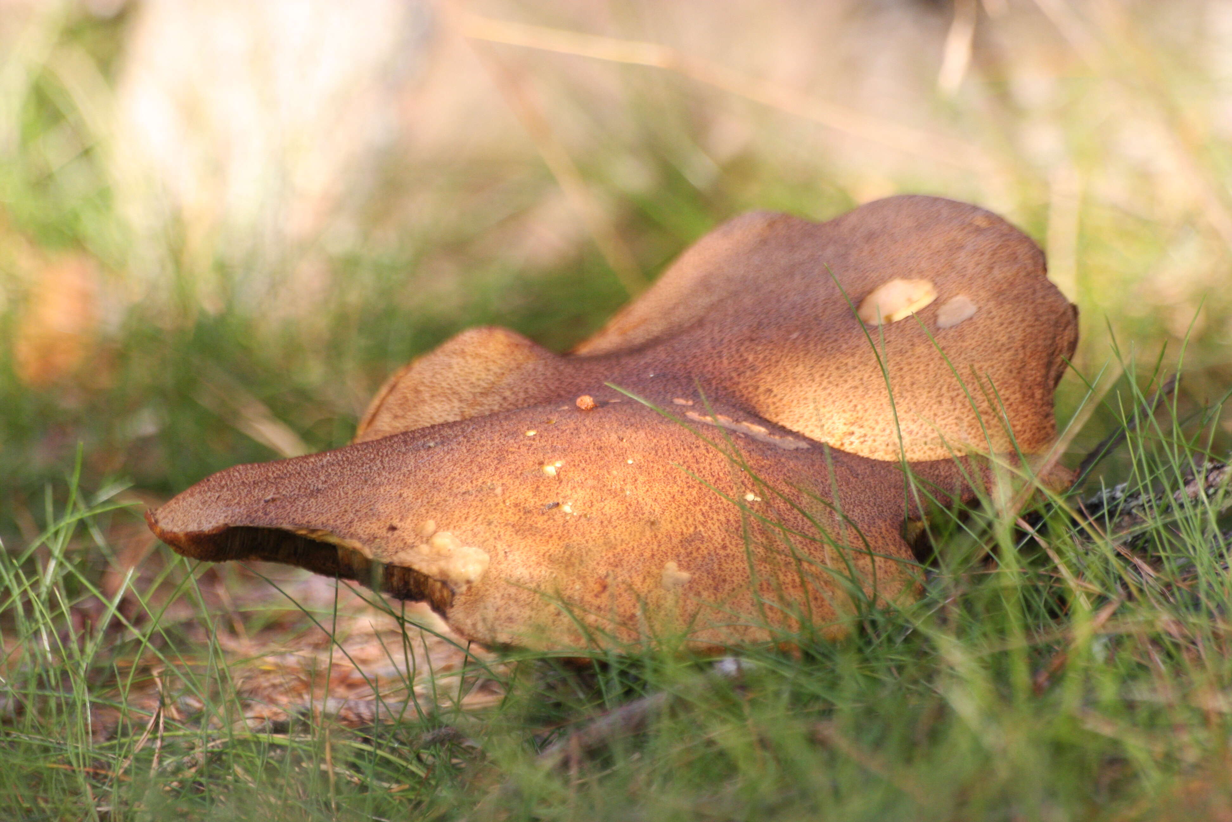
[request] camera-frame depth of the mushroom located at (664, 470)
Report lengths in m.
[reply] Maybe 0.193 m.
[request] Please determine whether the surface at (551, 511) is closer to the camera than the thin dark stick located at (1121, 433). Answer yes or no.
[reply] Yes
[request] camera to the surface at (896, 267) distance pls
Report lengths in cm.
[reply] Estimated at 22.9 cm.
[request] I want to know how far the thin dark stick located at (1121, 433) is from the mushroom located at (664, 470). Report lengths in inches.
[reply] I get 4.0 in.
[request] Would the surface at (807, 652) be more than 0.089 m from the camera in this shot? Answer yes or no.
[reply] Yes
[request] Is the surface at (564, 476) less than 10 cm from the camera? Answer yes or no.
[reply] No
